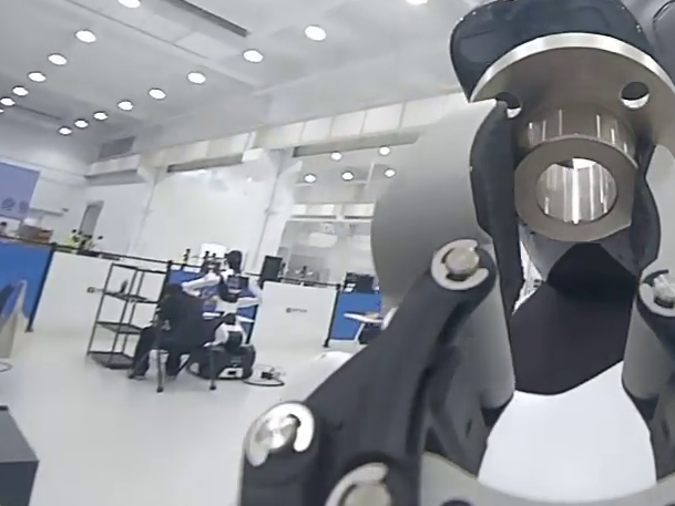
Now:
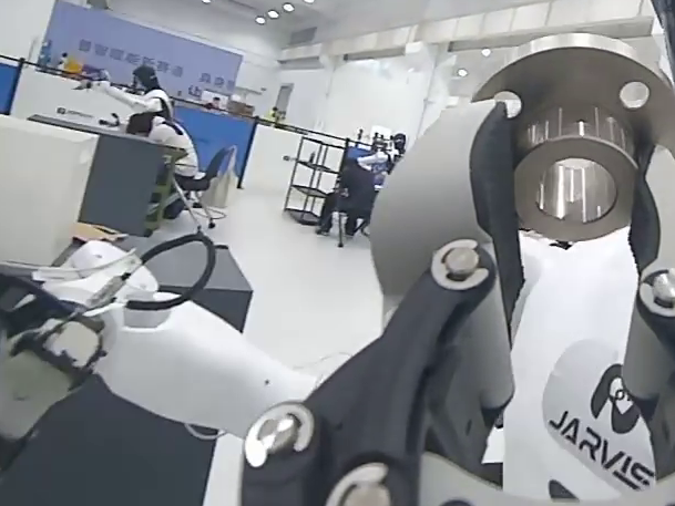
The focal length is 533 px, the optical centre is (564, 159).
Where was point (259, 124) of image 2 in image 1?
[58, 252]
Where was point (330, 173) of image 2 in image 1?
[147, 303]
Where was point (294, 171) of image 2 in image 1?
[100, 304]
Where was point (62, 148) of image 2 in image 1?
out of view
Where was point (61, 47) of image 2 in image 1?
out of view
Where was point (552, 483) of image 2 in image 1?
out of view
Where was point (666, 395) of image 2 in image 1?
on the gripper
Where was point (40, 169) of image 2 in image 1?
out of view
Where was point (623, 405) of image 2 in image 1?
out of view
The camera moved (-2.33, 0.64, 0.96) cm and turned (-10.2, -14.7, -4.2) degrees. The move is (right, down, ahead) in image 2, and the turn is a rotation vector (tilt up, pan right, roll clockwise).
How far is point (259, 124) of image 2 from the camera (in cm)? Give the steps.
Match in image 1: (58, 252)
Lens distortion: too large to triangulate
Depth by eye ≈ 655.8 cm
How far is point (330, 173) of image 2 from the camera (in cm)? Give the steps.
Match in image 1: (147, 303)
Lens distortion: too large to triangulate
Depth by eye ≈ 630.6 cm
